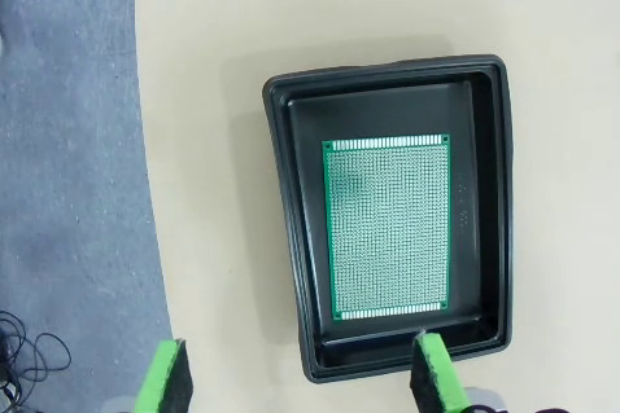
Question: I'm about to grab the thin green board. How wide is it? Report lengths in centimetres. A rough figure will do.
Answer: About 8 centimetres

